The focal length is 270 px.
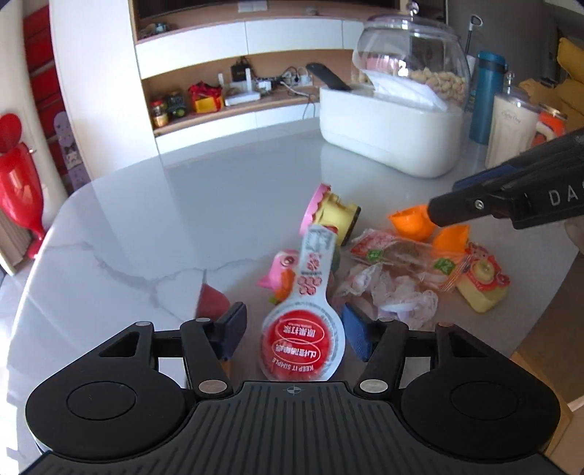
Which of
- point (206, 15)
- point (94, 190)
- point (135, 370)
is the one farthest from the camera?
point (206, 15)

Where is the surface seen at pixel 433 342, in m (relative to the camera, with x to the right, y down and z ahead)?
(0.051, 0.036, 0.086)

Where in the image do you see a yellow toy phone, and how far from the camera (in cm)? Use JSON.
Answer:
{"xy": [481, 281], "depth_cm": 20.0}

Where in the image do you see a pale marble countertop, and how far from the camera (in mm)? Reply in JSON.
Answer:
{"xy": [153, 227], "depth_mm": 365}

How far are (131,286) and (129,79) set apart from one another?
1.367 meters

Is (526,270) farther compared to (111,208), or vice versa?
(111,208)

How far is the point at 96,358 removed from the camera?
6.1cm

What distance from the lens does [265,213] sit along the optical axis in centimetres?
36.4

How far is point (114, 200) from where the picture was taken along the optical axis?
441 millimetres

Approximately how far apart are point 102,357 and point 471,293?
26.1 centimetres

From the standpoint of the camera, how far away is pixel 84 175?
127.5 cm

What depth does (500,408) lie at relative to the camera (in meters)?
0.043

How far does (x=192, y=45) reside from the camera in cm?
108.5

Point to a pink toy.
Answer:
[281,270]

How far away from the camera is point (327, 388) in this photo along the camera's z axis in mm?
62

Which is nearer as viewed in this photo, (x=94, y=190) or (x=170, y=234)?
(x=170, y=234)

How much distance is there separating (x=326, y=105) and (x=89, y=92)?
1.377 m

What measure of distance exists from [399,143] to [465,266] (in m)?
0.233

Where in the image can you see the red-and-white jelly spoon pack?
(303, 329)

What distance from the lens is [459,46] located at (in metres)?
0.365

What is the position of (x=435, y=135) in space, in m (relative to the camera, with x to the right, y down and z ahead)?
(0.207, -0.160, 0.342)
